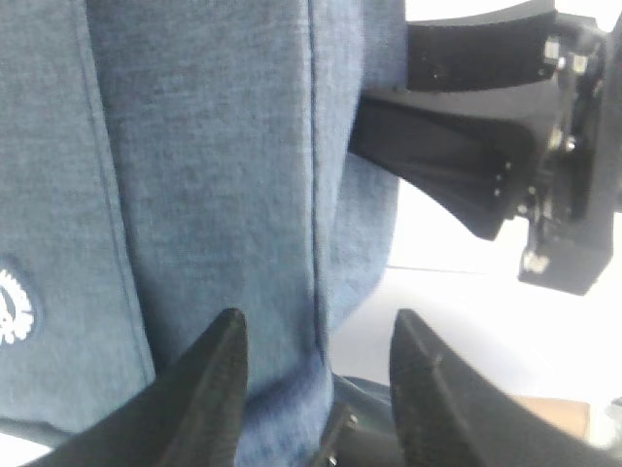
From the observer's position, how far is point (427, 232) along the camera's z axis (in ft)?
2.994

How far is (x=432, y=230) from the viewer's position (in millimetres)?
907

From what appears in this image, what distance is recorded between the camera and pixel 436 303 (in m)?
0.944

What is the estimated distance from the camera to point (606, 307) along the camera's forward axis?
863 millimetres

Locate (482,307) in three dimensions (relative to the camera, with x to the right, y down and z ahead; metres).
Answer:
(0.329, 0.173, 0.921)

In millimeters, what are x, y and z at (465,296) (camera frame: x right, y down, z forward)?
(297, 151, 925)

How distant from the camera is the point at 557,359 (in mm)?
904

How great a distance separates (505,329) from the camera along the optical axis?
36.21 inches

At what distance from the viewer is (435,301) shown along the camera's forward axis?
0.943 meters

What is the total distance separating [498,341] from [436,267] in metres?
0.187

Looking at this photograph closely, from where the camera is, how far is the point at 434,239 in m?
0.911

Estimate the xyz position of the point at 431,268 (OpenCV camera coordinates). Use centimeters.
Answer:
(23.5, 9.7, 92.8)

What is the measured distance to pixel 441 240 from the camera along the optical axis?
90.7 cm
